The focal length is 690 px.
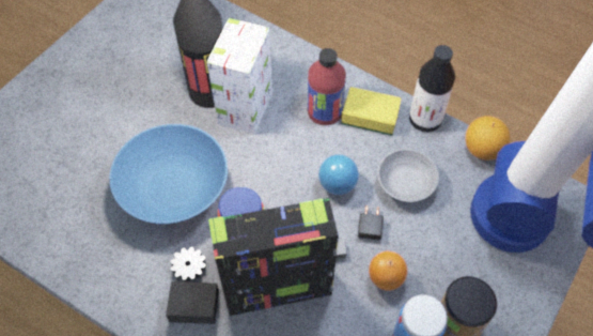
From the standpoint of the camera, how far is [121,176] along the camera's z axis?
113.2cm

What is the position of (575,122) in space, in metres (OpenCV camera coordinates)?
(0.348, -0.057, 0.833)

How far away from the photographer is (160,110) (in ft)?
4.08

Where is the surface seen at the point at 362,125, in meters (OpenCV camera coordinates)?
(0.117, -0.075, 1.210)

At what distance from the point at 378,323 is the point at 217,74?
46.2cm

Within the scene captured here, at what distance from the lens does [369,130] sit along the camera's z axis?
3.989ft

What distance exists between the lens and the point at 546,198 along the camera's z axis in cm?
99.2

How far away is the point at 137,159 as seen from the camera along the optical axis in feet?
3.80

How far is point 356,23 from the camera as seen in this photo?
220.7 cm

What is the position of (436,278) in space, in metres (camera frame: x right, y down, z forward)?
(0.221, 0.175, 1.073)

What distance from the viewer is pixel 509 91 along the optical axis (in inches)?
81.27

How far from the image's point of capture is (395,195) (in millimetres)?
1140

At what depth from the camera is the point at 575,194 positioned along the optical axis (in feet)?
3.77
